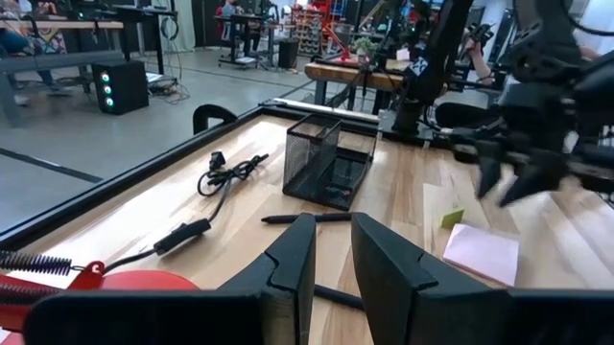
Operator: How far away from the fingertips is the dark pen seen at (329, 217)? Use a full sentence.
Robot: The Euclidean distance from the gripper fingertips to the dark pen seen at (329, 217) is 11.9 inches.
Operator: Is the organizer seen at (320, 172) less than 8 inches from where the fingers end?
Robot: No.
